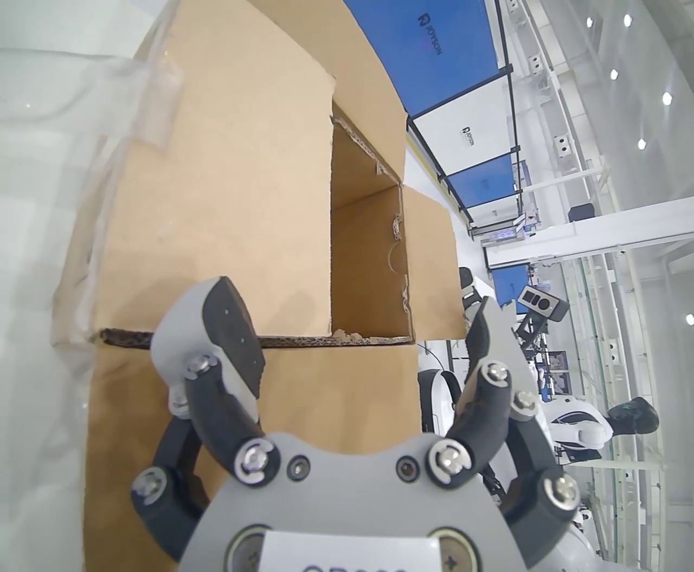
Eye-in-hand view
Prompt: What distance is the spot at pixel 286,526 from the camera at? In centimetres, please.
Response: 4.8 centimetres or so.

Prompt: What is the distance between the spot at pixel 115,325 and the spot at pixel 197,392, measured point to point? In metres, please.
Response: That's roughly 0.049 metres.

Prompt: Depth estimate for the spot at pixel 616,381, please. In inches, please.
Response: The spot at pixel 616,381 sits about 203.1 inches away.

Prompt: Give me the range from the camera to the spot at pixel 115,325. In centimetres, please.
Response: About 9.0 centimetres from the camera.

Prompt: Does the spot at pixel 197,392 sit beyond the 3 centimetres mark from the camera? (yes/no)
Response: Yes

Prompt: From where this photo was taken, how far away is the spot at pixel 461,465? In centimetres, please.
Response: About 5.6 centimetres from the camera.

